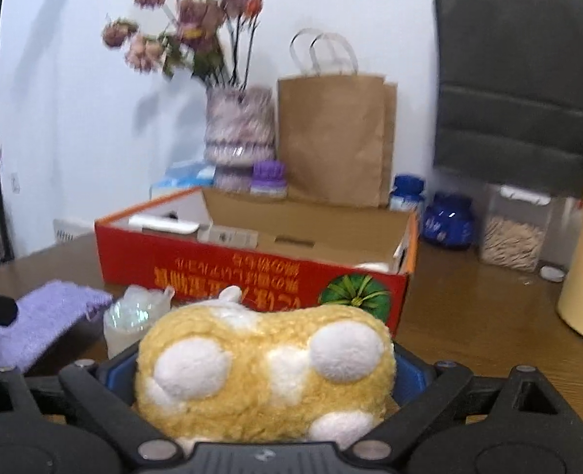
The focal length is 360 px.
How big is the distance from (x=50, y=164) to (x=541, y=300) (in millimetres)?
1446

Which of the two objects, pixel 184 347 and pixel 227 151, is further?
pixel 227 151

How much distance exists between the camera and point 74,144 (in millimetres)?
1013

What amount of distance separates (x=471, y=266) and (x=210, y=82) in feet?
1.794

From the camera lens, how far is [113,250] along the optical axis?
1.167 ft

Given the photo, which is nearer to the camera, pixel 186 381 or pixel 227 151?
pixel 186 381

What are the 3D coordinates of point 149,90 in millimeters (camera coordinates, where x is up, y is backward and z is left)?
(377, -823, 352)

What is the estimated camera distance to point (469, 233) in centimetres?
52.9

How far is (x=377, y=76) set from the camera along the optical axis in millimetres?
537

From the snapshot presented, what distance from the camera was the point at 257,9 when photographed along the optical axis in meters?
0.434

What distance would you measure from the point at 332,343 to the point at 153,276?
295 mm

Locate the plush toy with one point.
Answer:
(265, 374)

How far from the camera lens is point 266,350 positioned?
0.092m

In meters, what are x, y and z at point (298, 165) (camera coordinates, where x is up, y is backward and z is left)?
(0.125, -0.632, -0.013)

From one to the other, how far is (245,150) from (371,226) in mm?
270

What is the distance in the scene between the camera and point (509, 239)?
468 mm

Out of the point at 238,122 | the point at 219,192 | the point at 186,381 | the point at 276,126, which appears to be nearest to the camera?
the point at 186,381

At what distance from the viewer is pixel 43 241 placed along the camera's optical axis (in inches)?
50.01
